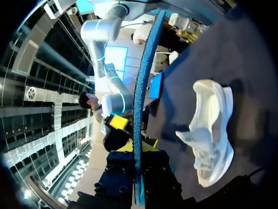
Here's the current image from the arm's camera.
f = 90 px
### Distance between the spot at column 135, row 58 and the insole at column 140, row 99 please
230 centimetres

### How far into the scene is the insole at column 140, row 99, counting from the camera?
7 centimetres

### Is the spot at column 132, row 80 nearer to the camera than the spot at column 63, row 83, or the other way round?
the spot at column 132, row 80

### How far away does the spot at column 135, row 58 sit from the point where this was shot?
205 centimetres

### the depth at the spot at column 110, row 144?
26 centimetres

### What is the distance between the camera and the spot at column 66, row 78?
399 centimetres

